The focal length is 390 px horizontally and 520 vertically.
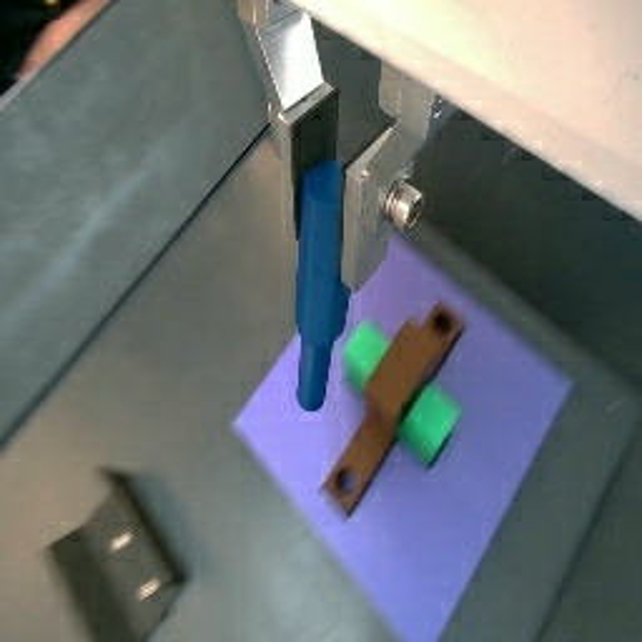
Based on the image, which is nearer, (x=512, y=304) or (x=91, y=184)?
(x=512, y=304)

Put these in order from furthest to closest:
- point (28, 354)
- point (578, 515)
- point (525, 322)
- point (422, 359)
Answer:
point (28, 354) > point (525, 322) > point (578, 515) > point (422, 359)

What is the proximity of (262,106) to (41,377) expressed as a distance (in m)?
0.40

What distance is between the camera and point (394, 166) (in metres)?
0.11

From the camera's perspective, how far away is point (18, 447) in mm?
474

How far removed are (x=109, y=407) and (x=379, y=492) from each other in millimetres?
335

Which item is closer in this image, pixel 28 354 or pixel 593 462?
pixel 593 462

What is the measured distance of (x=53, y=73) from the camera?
468 mm

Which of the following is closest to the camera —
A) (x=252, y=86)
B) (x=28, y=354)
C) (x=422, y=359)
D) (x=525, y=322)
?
(x=422, y=359)

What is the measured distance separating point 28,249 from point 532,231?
577 mm

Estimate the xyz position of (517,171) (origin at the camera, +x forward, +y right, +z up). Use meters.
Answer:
(0.385, 0.202, 0.111)

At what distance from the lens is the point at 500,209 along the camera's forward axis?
1.363ft

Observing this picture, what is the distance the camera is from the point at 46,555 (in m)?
0.39

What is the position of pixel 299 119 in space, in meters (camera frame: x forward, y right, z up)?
(0.124, -0.005, 0.048)

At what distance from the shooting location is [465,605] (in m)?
0.36

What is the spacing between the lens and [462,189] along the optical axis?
0.44m

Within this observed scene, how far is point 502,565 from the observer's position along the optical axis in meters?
0.37

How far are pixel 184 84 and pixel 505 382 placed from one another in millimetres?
483

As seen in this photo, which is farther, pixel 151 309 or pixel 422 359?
pixel 151 309

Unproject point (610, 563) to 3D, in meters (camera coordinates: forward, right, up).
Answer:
(0.339, 0.259, -0.159)

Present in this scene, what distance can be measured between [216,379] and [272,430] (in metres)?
0.12

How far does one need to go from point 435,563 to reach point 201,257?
38.7 cm

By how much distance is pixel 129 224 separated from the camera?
20.24 inches
